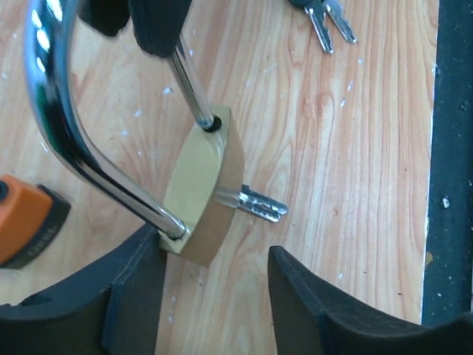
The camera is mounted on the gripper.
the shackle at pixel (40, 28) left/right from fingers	left: 2.4 centimeters
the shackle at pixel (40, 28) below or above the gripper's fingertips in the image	above
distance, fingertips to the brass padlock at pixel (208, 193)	3.8 centimeters
